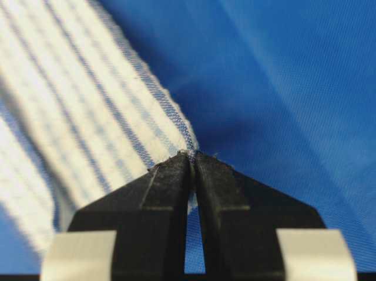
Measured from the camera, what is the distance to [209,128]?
212 millimetres

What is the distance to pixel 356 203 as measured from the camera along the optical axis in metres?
0.20

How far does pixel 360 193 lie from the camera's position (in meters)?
0.20

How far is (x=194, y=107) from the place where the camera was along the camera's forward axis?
214mm

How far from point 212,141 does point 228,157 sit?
0.040 ft

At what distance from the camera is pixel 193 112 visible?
0.21 metres

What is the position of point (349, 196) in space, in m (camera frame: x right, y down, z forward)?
(0.086, 0.026, 0.199)

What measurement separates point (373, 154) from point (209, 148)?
8.7 centimetres

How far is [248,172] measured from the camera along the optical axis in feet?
0.68

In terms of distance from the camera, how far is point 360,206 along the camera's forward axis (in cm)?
19.8

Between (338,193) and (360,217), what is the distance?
0.02 meters

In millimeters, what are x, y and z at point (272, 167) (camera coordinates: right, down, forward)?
(47, 12, 205)

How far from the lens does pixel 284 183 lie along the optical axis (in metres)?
0.20

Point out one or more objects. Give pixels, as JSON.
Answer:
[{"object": "towel", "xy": [70, 99]}]
